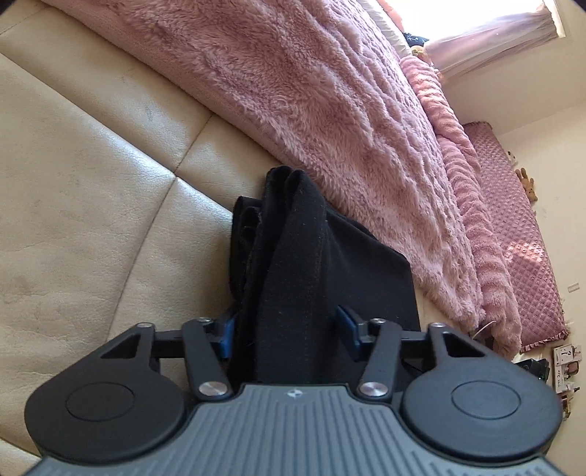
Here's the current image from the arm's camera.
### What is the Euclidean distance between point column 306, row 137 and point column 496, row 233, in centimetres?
Point column 306, row 137 and point column 496, row 233 sit about 183.9 centimetres from each other.

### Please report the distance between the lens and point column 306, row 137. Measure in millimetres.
In camera coordinates, point column 306, row 137 has a depth of 230 millimetres.

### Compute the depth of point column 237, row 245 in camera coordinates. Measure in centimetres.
Relative to the camera, point column 237, row 245 sits at a depth of 15.3 centimetres.

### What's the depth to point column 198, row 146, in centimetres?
From where the picture was taken, point column 198, row 146 is about 16.7 centimetres away.

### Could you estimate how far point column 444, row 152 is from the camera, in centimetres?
From where the picture was taken, point column 444, row 152 is about 115.1 centimetres away.

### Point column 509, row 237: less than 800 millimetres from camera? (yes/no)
No

